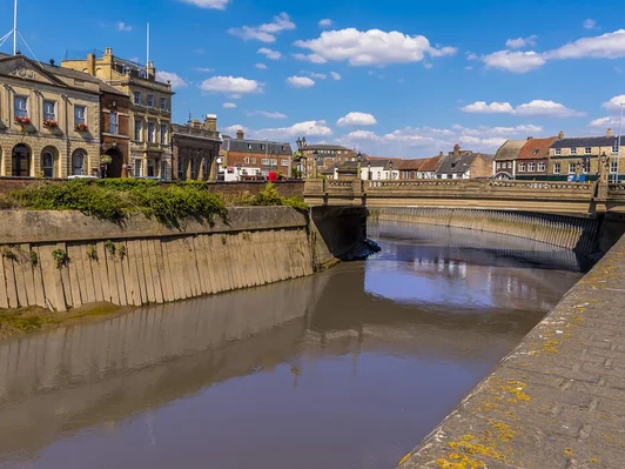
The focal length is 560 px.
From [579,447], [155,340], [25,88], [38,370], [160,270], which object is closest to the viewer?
[579,447]

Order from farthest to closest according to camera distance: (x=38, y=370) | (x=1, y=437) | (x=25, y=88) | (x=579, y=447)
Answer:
(x=25, y=88), (x=38, y=370), (x=1, y=437), (x=579, y=447)

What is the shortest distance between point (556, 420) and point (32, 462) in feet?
42.9

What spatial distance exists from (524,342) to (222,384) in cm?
1454

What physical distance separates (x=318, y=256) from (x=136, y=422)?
81.1 ft

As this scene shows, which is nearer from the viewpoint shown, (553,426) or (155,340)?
(553,426)

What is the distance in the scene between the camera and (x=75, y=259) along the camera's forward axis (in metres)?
25.1

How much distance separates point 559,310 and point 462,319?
21.1 meters

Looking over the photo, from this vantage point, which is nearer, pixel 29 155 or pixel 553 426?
pixel 553 426

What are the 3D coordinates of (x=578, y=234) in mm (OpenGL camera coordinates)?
(23333, -2, -48297)

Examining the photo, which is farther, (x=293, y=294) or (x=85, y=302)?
(x=293, y=294)

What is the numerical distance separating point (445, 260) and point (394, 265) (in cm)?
530

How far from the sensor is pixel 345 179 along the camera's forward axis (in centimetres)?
4061

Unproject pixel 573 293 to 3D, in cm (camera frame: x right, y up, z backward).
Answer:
(309, -70, -652)

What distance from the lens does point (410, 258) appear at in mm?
45871

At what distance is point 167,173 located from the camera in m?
55.2

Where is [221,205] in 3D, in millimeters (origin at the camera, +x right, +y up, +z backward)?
(-5250, 1695, -32332)

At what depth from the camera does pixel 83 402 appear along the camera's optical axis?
16.3 m

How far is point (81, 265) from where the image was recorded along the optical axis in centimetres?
2521

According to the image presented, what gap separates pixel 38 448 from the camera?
13.6 metres

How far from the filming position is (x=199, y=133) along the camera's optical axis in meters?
63.7

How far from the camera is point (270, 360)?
67.2 ft

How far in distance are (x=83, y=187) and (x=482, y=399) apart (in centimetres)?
2698
